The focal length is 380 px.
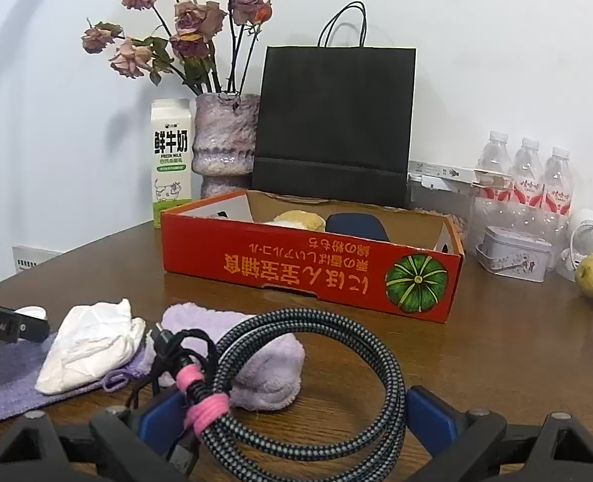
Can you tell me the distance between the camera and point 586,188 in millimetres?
554

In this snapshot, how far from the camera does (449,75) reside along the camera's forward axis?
23.64 inches

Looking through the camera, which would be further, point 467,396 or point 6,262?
point 6,262

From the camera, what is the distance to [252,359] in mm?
195

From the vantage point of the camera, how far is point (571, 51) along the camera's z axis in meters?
0.50

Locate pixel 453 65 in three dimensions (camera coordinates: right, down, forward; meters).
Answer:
(0.279, -0.330, 0.593)

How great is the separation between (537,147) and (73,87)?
1097 millimetres

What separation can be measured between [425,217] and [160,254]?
38.4 centimetres

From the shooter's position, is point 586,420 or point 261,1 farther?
point 261,1

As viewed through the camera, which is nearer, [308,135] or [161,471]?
[161,471]

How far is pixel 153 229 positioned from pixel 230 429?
58.4 cm

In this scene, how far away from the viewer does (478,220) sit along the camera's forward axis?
0.58 m

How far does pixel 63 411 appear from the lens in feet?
0.61

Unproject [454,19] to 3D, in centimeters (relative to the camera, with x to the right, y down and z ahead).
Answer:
(28.5, -42.5, 56.9)

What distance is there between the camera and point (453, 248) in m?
0.38

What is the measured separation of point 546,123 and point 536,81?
8.1 cm

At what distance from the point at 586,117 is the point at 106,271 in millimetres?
831

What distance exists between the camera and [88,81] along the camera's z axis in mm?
830

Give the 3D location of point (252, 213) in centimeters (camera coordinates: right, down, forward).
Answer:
(-7.3, -4.7, 62.5)

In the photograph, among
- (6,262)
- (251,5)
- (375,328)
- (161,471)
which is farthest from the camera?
(6,262)

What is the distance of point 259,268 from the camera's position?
389 mm

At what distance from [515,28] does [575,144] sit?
24.1 cm

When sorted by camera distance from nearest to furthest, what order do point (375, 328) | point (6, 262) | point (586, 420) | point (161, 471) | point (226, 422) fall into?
point (161, 471)
point (226, 422)
point (586, 420)
point (375, 328)
point (6, 262)
